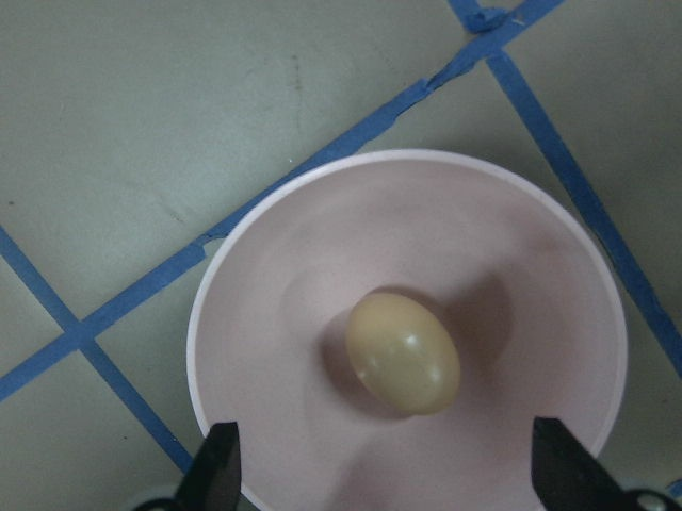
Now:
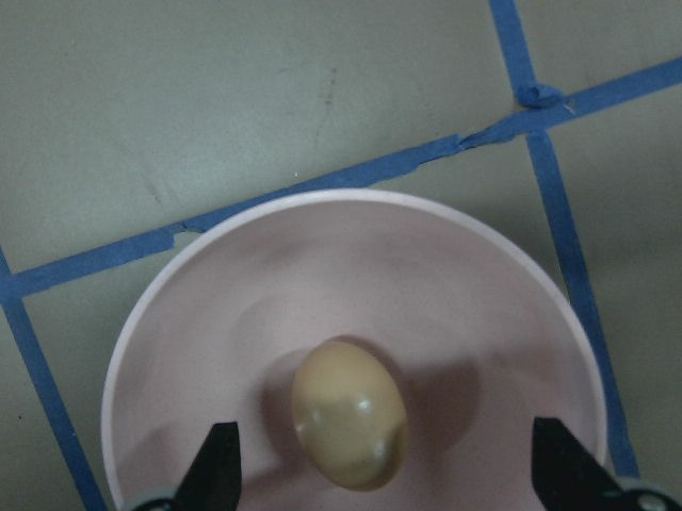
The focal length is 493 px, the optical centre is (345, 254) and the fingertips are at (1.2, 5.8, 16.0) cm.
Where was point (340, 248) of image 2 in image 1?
[348, 213]
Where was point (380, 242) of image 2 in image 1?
[381, 197]
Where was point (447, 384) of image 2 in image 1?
[479, 302]
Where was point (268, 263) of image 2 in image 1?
[290, 246]
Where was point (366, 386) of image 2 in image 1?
[408, 325]
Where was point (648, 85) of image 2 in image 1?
out of view
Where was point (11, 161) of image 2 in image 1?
[46, 226]
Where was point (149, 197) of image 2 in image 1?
[171, 220]
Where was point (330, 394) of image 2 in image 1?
[378, 340]
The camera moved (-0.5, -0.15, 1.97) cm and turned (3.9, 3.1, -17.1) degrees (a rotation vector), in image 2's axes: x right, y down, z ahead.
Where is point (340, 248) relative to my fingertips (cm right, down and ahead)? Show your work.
Same point in image 1: (348, 213)
Lens distortion: small
With the camera's turn undone = (348, 213) rotated by (-3.9, -3.1, 17.1) degrees = (329, 245)
Shift in x = 329 − 340 = -11 px
Pixels from centre = 329 − 345 = -16 px
Depth = (focal length × move right − pixels from centre × move ahead) / shift = (493 × (-0.5) − (-16) × 1.97) / (-11) = (-246.5 − (-31.52)) / (-11) = -214.98 / (-11) = 19.5 cm
Right of the camera = (x − centre x) × depth / focal length = (340 − 345) × 19.5 / 493 = -0.2 cm
Down from the camera = (y − centre y) × depth / focal length = (248 − 254) × 19.5 / 493 = -0.2 cm
From the fingertips = (right, down, depth) − fingertips = (-0.2, -0.2, 19.5) − (1.2, 5.8, 16.0) = (-1.4, -6.0, 3.5) cm
Would closing now pinch that exact spot? no
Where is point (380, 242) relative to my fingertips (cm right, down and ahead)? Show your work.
Same point in image 1: (381, 197)
Lens distortion: small, but the parallax is too slight for a reliable depth
Estimated depth ≈ 18.4 cm
Right of the camera = (x − centre x) × depth / focal length = (380 − 345) × 18.4 / 493 = 1.3 cm
Down from the camera = (y − centre y) × depth / focal length = (242 − 254) × 18.4 / 493 = -0.4 cm
From the fingertips = (right, down, depth) − fingertips = (1.3, -0.4, 18.4) − (1.2, 5.8, 16.0) = (0.1, -6.2, 2.4) cm
Would closing now pinch that exact spot? no
